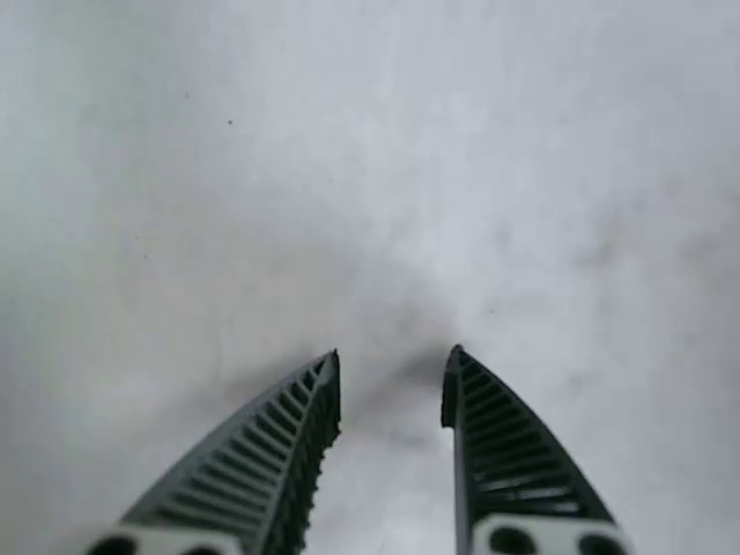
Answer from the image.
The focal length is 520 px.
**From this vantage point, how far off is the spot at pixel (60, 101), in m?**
0.137m.

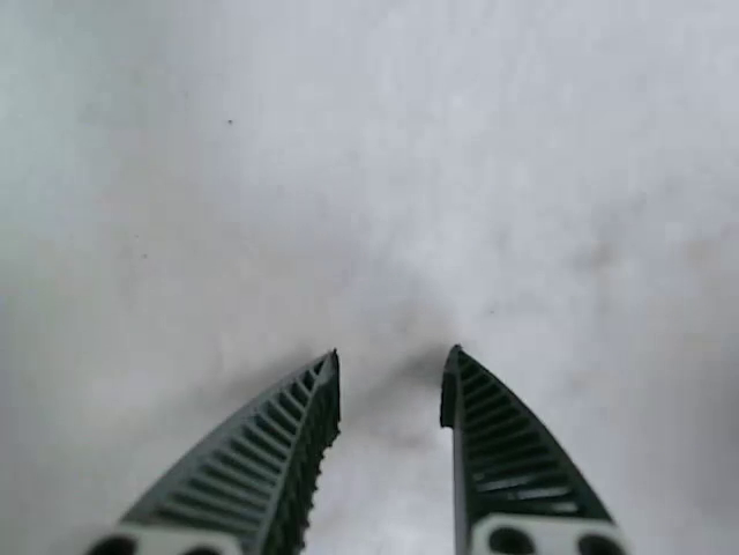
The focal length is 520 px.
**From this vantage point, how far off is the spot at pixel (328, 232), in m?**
0.130m.

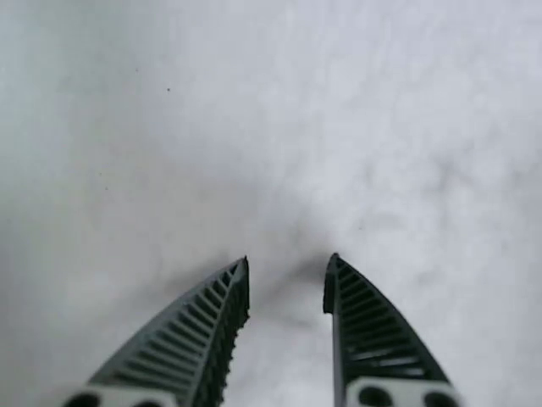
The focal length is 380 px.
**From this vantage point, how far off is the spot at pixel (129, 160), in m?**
0.155m.

